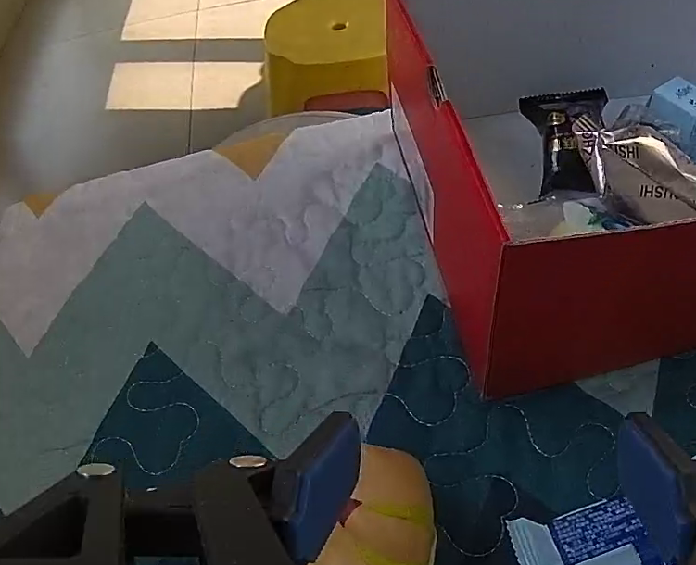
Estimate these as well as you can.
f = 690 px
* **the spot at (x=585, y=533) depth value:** 24.6 centimeters
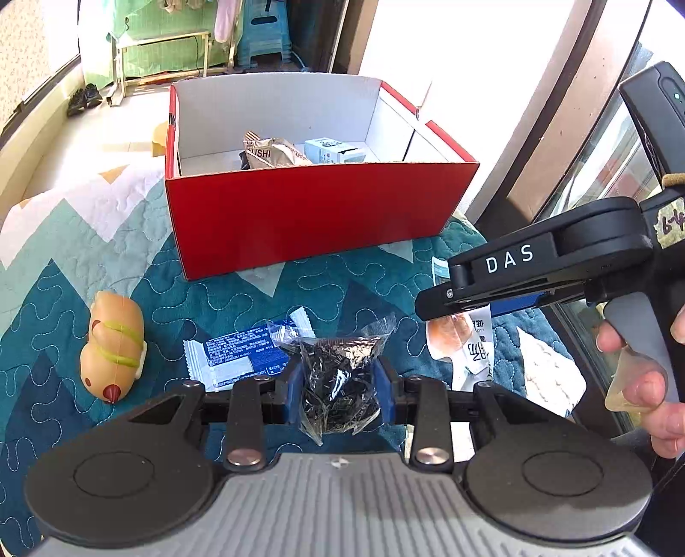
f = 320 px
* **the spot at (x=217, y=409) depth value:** 9.0 centimeters
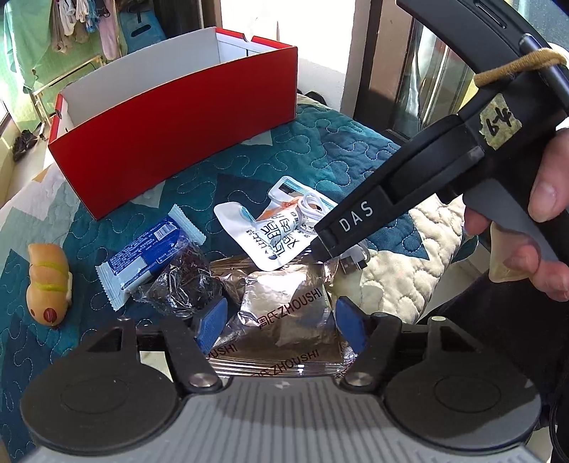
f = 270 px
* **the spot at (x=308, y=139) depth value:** 30.1 centimeters
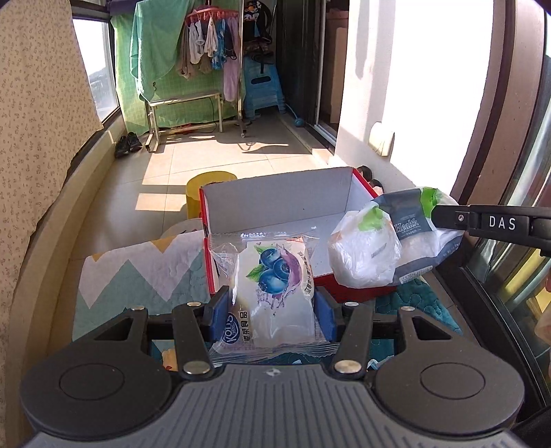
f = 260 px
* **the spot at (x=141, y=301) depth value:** 39.2 centimeters
